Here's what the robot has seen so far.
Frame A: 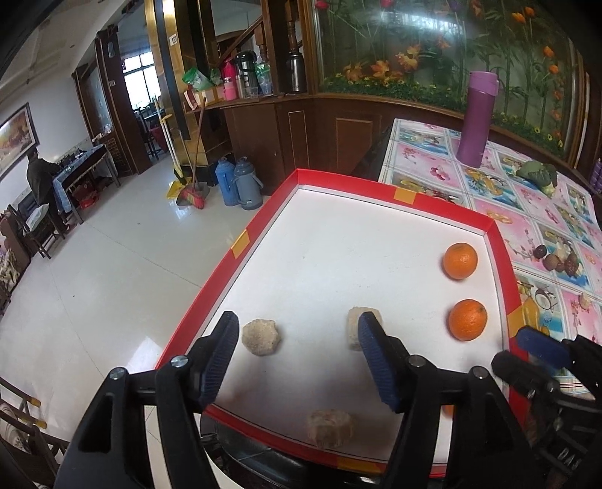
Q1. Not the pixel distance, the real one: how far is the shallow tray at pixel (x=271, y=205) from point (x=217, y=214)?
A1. 61.0 inches

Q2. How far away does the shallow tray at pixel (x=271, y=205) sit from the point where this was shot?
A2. 9.1 inches

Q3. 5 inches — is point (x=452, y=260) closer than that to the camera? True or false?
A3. false

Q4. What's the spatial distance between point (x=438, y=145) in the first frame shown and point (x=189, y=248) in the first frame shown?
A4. 57.3 inches

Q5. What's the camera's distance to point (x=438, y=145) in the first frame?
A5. 17.4 inches

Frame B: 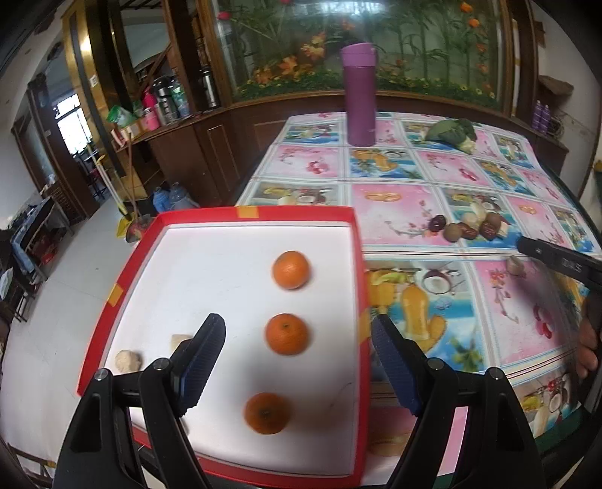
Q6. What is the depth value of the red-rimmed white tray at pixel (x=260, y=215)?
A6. 10.6 inches

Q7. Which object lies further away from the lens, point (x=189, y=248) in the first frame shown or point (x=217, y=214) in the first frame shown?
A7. point (x=217, y=214) in the first frame shown

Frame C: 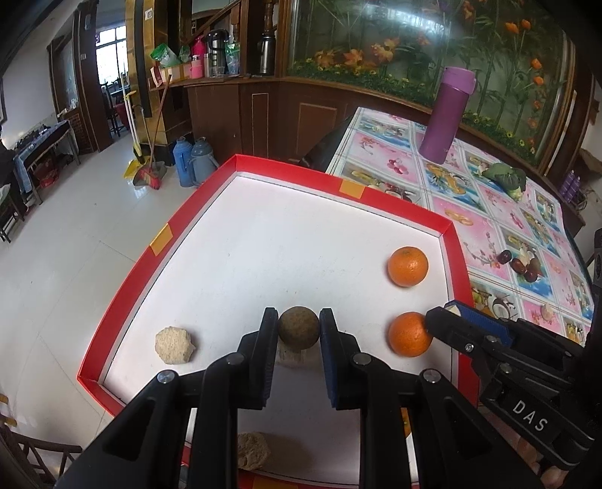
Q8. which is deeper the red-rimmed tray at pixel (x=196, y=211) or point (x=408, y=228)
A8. point (x=408, y=228)

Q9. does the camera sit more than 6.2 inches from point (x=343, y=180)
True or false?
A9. true

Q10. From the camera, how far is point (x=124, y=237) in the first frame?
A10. 63.6 inches

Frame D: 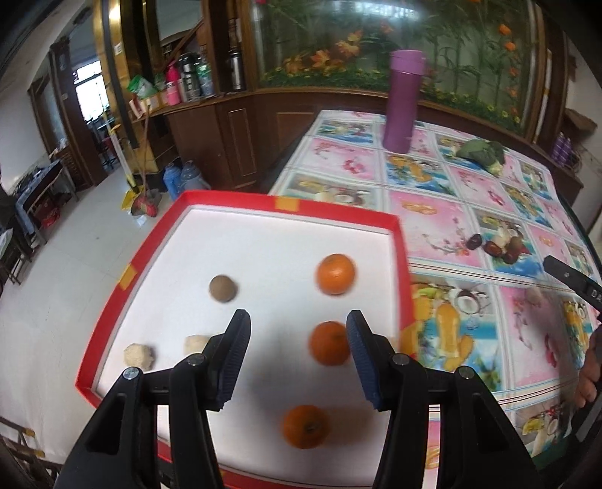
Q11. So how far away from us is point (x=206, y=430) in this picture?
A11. 1.9 inches

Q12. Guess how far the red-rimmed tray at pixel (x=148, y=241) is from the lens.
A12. 8.3 inches

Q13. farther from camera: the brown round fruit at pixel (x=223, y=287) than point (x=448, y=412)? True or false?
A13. true

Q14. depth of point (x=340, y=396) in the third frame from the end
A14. 5.9 inches

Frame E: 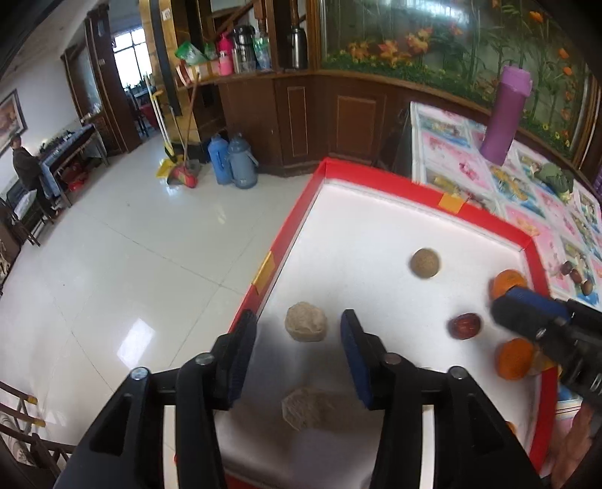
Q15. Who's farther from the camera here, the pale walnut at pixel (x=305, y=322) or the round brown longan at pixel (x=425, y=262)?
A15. the round brown longan

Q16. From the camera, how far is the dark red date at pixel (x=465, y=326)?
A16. 4.8 inches

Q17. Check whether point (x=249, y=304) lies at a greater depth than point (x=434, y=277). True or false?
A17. false

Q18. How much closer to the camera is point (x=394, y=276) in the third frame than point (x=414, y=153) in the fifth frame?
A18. 4.4 inches

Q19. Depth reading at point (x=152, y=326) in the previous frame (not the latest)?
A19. 6.9 inches

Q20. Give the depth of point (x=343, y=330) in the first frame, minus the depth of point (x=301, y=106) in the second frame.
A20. -37.8 inches

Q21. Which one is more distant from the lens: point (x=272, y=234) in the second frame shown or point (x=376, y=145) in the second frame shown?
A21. point (x=376, y=145) in the second frame shown

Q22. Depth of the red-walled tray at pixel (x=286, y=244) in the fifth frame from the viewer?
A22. 6.5 inches

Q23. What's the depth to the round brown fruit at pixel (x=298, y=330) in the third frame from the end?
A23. 4.3 inches

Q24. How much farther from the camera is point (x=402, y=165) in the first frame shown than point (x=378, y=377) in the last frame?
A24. 11.0 inches

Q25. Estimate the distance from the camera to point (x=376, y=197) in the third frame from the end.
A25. 9.1 inches

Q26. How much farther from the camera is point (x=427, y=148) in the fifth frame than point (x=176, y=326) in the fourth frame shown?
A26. 5.2 inches

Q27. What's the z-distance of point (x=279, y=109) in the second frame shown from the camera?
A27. 45.4 inches

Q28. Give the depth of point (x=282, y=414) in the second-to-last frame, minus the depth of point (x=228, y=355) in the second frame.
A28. -1.5 inches

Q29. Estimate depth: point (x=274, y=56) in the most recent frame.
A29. 39.5 inches

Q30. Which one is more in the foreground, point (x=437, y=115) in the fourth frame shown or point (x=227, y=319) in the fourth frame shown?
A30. point (x=227, y=319) in the fourth frame shown

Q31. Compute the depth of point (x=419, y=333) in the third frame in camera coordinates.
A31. 5.1 inches

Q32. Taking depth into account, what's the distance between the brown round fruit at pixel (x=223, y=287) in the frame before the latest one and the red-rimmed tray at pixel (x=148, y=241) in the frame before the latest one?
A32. 4.3 inches

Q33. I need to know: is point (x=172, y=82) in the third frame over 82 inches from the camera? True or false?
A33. false

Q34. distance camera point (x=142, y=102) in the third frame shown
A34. 49.3 inches

